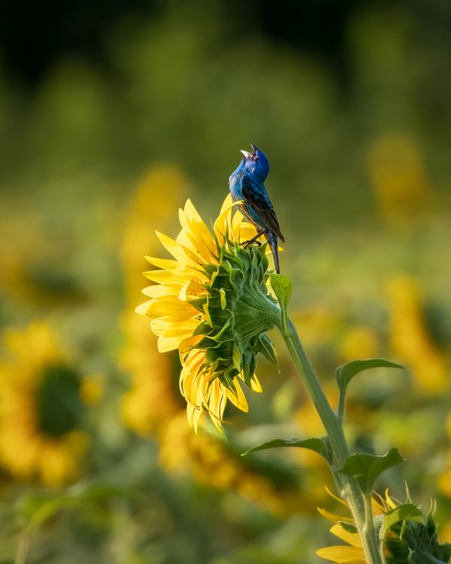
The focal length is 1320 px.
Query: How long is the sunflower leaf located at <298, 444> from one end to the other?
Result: Roughly 0.08 m at its longest.
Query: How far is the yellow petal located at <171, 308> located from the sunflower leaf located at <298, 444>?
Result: It comes to 0.22 m.
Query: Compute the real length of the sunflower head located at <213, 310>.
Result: I'd put the sunflower head located at <213, 310> at 0.23 m.
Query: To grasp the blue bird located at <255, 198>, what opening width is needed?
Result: Around 0.03 m, I'd say.
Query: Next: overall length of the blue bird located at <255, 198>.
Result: Roughly 0.13 m.
